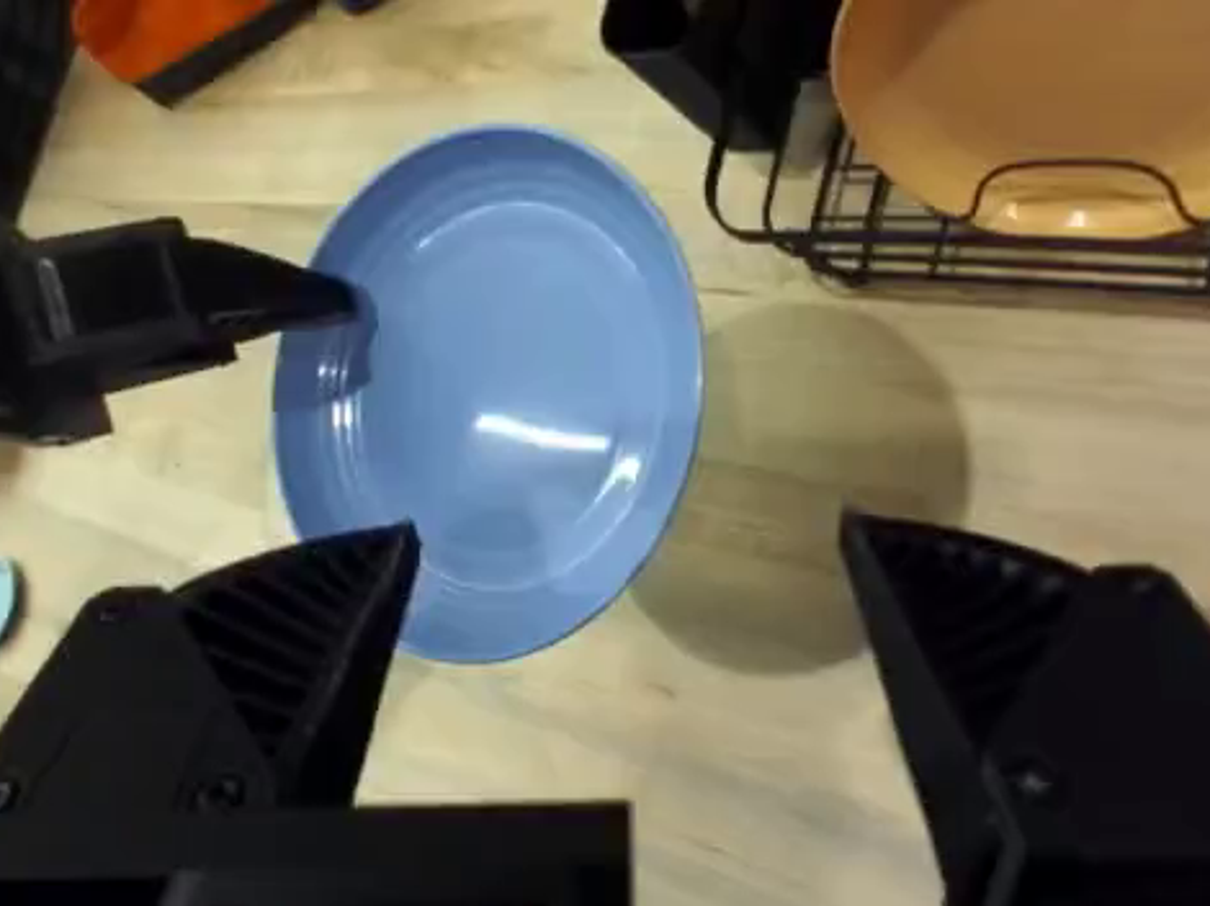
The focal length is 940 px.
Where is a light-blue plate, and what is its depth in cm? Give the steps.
Location: (487, 413)
Edge pixels: (489, 127), (489, 660)
Size in the image = 660 − 127 = 533 px
Actual size ≈ 17.1 cm
Distance = focal length × actual size ÷ size in the image = 940 × 17.1 ÷ 533 = 30.2 cm
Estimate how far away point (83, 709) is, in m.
0.126
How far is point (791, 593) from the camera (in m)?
0.452
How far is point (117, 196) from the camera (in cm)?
85.2
